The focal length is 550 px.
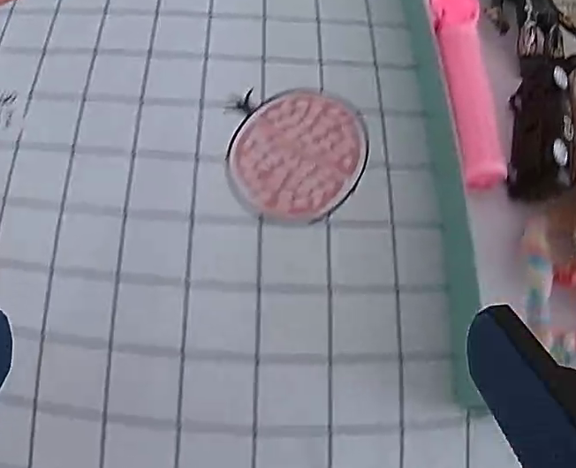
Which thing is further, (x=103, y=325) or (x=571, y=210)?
(x=571, y=210)

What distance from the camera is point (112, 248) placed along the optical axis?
0.220m

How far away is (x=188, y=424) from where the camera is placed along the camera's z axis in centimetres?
19.8

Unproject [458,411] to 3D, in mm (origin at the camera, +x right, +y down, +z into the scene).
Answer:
(71, 75, 210)

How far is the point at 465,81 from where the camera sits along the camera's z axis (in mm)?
237

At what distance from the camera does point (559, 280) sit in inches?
8.38

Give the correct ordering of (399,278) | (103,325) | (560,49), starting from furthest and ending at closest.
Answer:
(560,49) > (399,278) > (103,325)

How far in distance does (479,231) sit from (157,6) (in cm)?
20.2

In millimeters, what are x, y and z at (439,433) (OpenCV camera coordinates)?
(62, 82, 206)

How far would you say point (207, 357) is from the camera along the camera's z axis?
0.684 ft

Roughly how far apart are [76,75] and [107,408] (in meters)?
0.161

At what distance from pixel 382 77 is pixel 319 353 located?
141mm

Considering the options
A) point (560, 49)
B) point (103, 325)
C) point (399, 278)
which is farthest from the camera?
point (560, 49)

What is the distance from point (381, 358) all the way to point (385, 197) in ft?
0.236

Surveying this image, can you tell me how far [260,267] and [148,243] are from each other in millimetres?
47

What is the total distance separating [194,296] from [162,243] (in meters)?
0.027

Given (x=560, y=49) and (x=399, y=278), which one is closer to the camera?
(x=399, y=278)

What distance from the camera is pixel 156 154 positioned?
0.779ft

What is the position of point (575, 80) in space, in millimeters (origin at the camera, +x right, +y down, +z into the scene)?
(159, -77, 258)

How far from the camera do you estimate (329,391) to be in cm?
20.9

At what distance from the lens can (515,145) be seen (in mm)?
248

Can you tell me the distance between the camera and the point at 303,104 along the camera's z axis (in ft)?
0.833

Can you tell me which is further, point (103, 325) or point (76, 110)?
point (76, 110)
